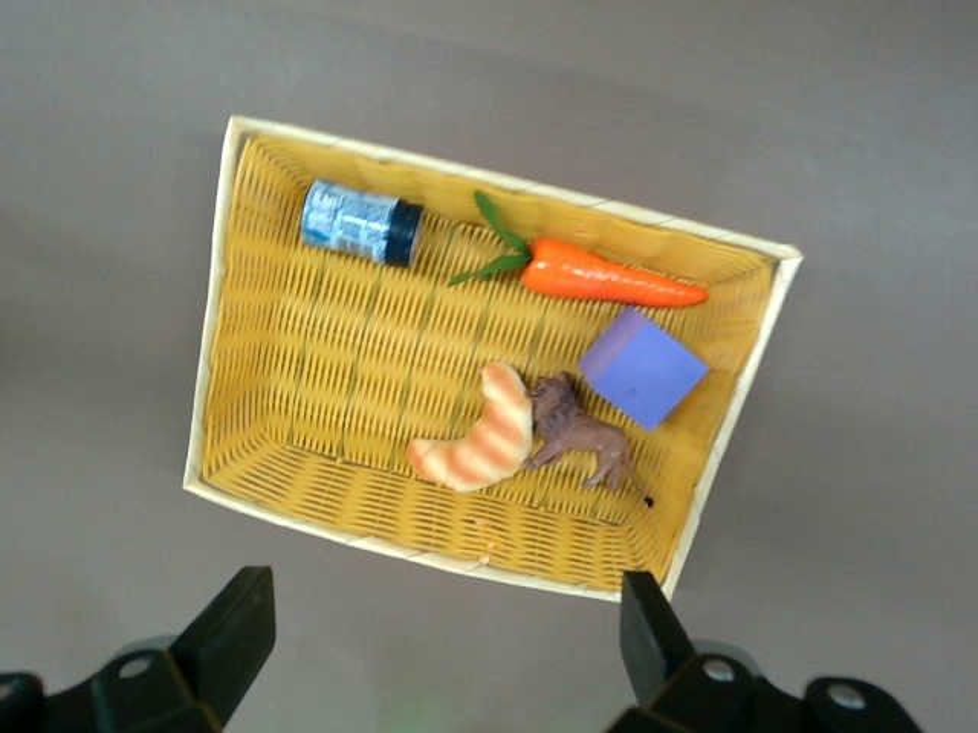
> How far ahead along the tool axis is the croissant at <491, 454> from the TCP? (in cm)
Roughly 29.3 cm
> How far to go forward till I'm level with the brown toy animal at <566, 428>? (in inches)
Roughly 11.6 in
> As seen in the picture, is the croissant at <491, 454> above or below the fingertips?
Above
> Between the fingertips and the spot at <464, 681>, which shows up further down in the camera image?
The spot at <464, 681>
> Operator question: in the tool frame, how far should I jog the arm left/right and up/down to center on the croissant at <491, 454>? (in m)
0.012 m to the right and 0.041 m down
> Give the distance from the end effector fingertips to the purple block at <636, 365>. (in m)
Roughly 0.281 m
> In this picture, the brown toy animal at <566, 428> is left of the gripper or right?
Right
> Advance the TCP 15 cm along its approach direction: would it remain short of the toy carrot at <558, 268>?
Yes
